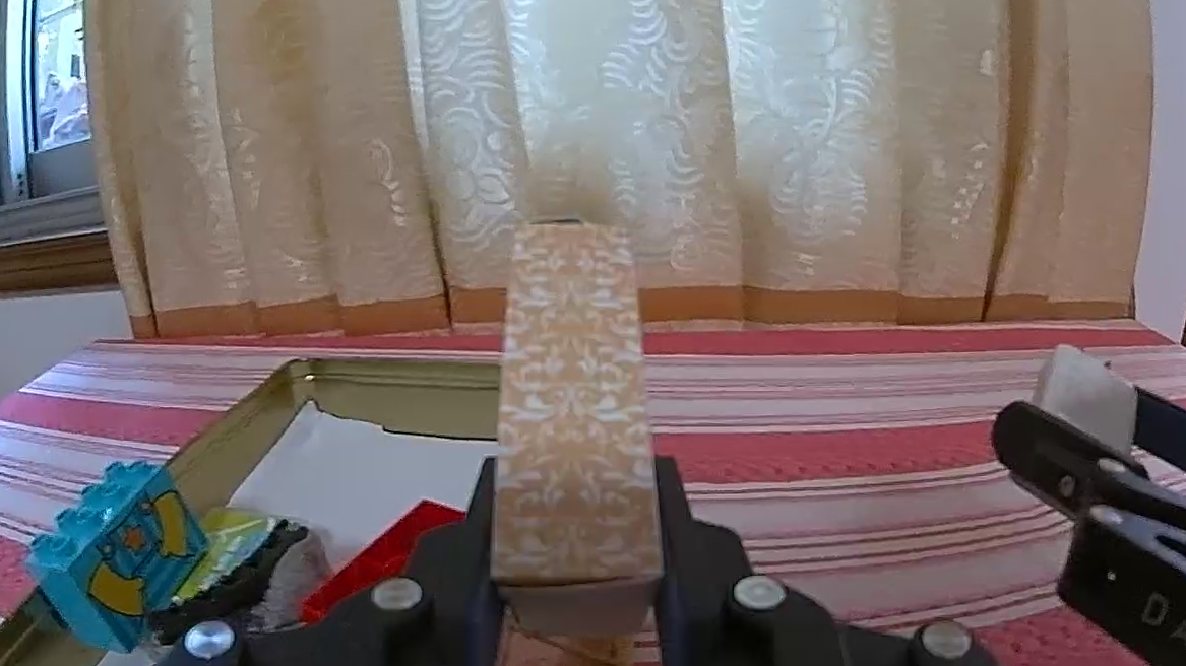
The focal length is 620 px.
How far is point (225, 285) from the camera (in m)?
0.495
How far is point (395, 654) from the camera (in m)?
0.068
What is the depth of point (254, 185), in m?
0.457
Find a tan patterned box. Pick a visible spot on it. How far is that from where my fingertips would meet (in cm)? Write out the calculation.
Where the fingertips would meet: pixel (576, 481), depth ≈ 13.1 cm
Tan patterned box: pixel (575, 488), depth ≈ 9.3 cm
Forward = object depth - fingertip depth = 9.3 - 13.1 = -3.8 cm
Right of the fingertips ≈ 0.0 cm
Down from the fingertips ≈ -0.9 cm
Straight-line distance = √(forward² + right² + down²) = √((-3.8)² + 0.0² + (-0.9)²) = 3.9 cm
